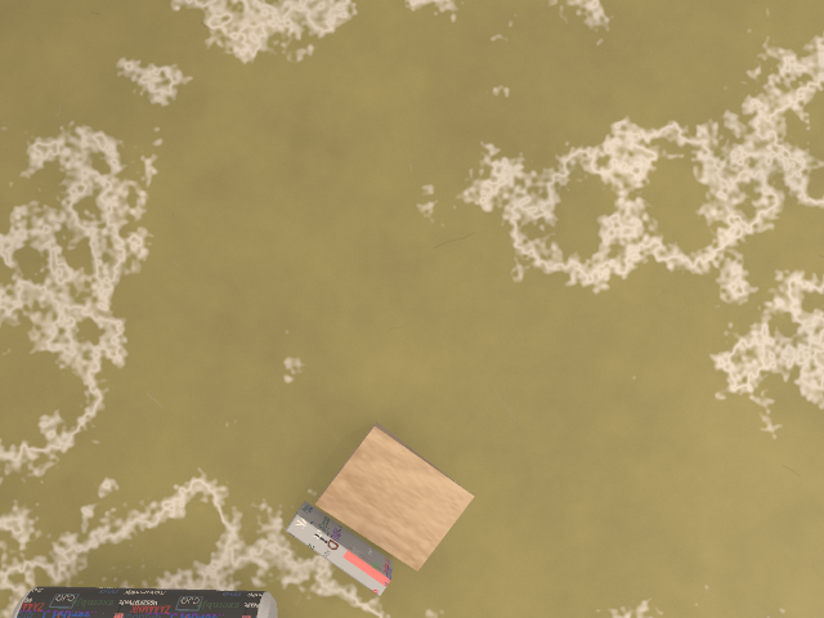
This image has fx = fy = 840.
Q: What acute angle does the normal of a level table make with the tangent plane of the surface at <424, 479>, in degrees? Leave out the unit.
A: 72
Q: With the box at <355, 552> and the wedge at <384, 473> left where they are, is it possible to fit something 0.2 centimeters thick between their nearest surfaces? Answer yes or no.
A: Yes
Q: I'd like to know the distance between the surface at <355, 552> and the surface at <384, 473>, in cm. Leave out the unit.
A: 4.5
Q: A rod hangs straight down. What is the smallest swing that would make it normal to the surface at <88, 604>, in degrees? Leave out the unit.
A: 61
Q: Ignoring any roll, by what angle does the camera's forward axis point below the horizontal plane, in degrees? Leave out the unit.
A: 89
